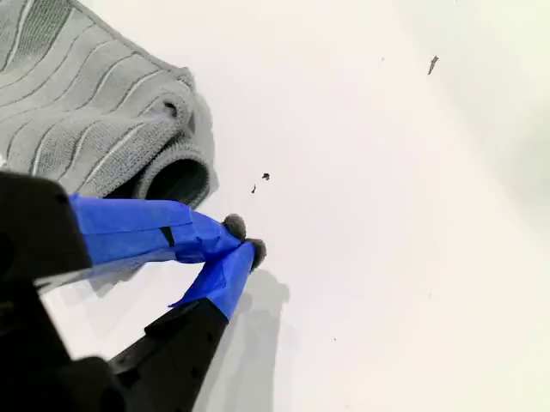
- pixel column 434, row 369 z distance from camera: 5.1 inches
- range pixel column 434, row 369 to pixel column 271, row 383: 2.2 inches
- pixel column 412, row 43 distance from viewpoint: 6.8 inches
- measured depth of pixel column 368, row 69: 6.9 inches
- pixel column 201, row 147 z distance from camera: 7.6 inches
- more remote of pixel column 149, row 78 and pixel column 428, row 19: Pixel column 149, row 78
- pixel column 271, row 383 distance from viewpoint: 5.6 inches
